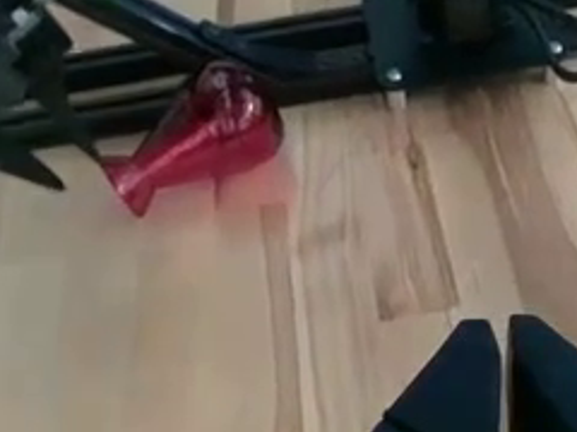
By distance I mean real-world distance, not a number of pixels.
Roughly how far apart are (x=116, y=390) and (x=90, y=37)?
0.309 m

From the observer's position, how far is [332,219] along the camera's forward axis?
0.463m

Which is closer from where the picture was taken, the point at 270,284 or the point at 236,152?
the point at 270,284

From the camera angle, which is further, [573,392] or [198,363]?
[198,363]

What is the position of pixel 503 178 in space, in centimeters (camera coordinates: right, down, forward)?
(13.0, -2.2, 45.5)

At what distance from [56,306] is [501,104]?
29.6cm

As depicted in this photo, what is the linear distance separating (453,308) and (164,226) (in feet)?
0.605

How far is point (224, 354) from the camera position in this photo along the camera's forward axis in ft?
1.376

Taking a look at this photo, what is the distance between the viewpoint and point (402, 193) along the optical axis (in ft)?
1.524

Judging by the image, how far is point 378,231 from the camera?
449mm

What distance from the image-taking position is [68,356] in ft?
1.445

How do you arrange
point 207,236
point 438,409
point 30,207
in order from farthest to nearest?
point 30,207 → point 207,236 → point 438,409

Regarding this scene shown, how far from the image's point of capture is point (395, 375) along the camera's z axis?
38.8 centimetres

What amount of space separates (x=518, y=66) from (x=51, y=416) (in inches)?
13.26

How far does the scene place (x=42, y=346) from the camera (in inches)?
17.64

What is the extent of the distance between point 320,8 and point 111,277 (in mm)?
265

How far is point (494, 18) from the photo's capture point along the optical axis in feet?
1.617

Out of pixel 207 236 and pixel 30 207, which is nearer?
pixel 207 236

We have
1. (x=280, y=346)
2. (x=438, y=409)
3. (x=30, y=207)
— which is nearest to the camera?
(x=438, y=409)

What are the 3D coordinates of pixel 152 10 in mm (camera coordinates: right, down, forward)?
(-78, -123, 485)

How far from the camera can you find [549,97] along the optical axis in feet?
1.613

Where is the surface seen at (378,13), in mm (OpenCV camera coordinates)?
(64, -141, 537)

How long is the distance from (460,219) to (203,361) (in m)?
0.163
